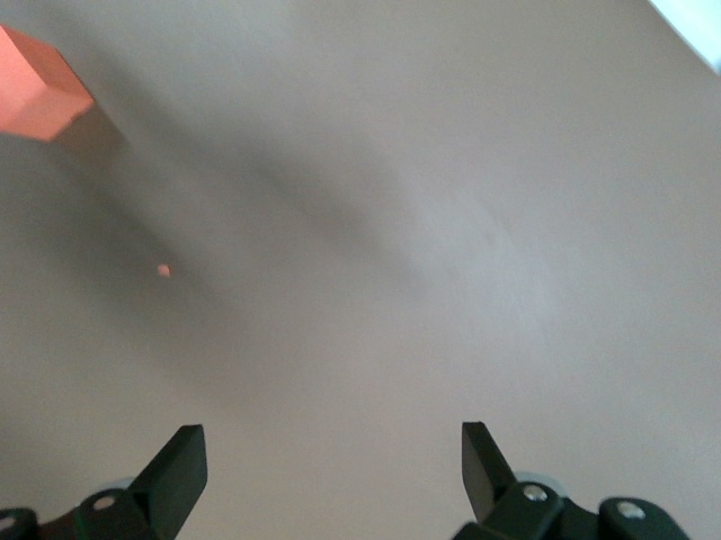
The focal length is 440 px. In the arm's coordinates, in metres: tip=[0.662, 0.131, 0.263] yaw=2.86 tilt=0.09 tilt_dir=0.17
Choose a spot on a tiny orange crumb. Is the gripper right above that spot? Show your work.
Tiny orange crumb: at (165, 270)
Spot straight below the gripper: (371, 292)
Error right in the image ≈ -0.204 m
Error up in the image ≈ 0.022 m
Image right, in the arm's axes = (cos(yaw), sin(yaw)) = (cos(2.86), sin(2.86)) = (-0.961, 0.278)
Image up, in the arm's axes = (-sin(yaw), cos(yaw)) = (-0.278, -0.961)
Move = error right × image right + error up × image up = -0.204 × (-0.961, 0.278) + 0.022 × (-0.278, -0.961) = (0.190, -0.078) m
Target = tip + move = (0.662, 0.131) + (0.190, -0.078) = (0.852, 0.053) m
Length of the move = √(0.190² + (-0.078)²) = 0.205 m
Lined up (within 0.02 m)? 0.205 ≥ 0.02, so no
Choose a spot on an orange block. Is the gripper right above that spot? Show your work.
Orange block: at (41, 80)
Spot straight below the gripper: (371, 292)
Error right in the image ≈ -0.266 m
Error up in the image ≈ 0.189 m
Image right, in the arm's axes = (cos(yaw), sin(yaw)) = (cos(2.86), sin(2.86)) = (-0.961, 0.278)
Image up, in the arm's axes = (-sin(yaw), cos(yaw)) = (-0.278, -0.961)
Move = error right × image right + error up × image up = -0.266 × (-0.961, 0.278) + 0.189 × (-0.278, -0.961) = (0.203, -0.256) m
Target = tip + move = (0.662, 0.131) + (0.203, -0.256) = (0.865, -0.125) m
Length of the move = √(0.203² + (-0.256)²) = 0.327 m
Lined up (within 0.02 m)? 0.327 ≥ 0.02, so no
